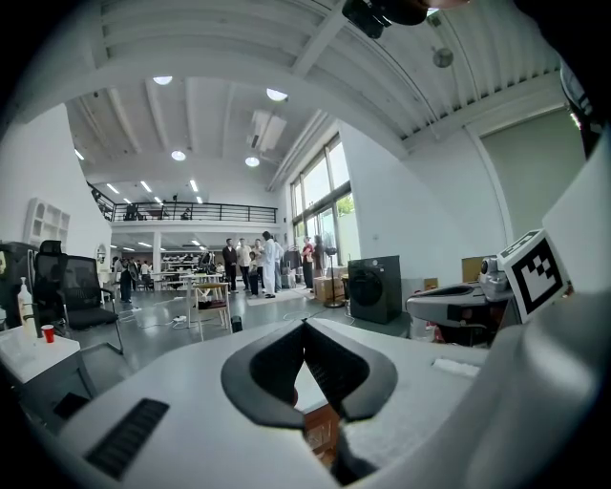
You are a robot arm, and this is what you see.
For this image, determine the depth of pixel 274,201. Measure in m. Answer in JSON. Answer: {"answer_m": 6.7}
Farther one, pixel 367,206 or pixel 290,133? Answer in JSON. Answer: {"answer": "pixel 290,133"}
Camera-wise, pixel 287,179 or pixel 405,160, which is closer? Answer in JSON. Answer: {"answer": "pixel 405,160"}
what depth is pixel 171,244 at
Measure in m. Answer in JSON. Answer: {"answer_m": 4.9}
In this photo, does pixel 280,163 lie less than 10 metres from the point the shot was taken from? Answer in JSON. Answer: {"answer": true}
